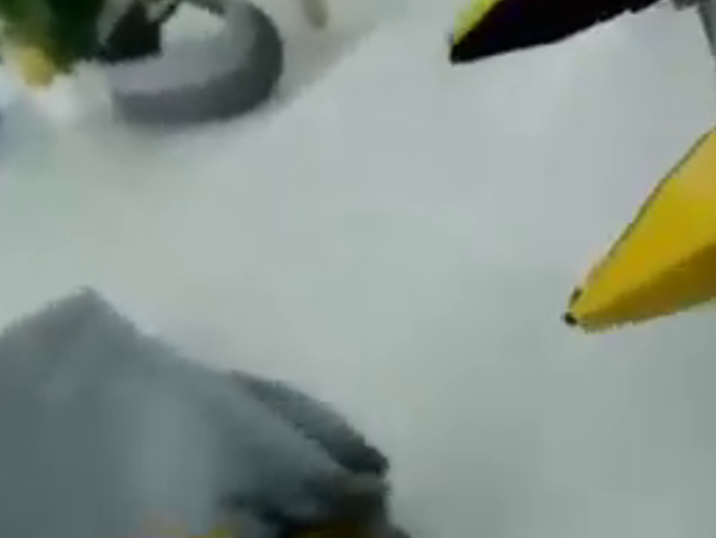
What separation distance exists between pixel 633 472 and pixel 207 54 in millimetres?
390

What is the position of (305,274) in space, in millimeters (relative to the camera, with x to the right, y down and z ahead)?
(-24, 2, 272)

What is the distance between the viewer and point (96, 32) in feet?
1.45

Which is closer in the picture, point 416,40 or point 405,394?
point 405,394

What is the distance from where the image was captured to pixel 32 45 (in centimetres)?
42.5

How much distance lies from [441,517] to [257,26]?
15.74 inches

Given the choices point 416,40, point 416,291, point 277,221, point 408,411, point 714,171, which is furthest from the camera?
point 416,40

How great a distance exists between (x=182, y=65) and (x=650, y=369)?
372 millimetres

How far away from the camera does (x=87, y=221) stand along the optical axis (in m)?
0.35

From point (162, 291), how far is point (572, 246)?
0.639 ft

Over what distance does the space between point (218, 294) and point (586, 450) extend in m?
0.17

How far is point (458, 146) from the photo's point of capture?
33.4 cm

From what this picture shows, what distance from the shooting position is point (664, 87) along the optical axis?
0.35 m

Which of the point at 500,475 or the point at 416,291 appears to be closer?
the point at 500,475

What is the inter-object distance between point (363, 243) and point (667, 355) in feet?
0.48

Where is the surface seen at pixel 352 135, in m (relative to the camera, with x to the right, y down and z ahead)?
(-0.002, -0.083, 0.365)

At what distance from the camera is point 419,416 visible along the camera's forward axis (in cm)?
20.3

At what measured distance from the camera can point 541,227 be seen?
269 mm

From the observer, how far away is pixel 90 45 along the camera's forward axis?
445 millimetres

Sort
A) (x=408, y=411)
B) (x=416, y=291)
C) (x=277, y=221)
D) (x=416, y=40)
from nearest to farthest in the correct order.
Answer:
(x=408, y=411) < (x=416, y=291) < (x=277, y=221) < (x=416, y=40)

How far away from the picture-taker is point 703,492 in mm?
160

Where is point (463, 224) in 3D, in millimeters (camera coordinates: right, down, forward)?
(51, -21, 280)

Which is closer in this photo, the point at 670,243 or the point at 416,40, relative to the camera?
the point at 670,243
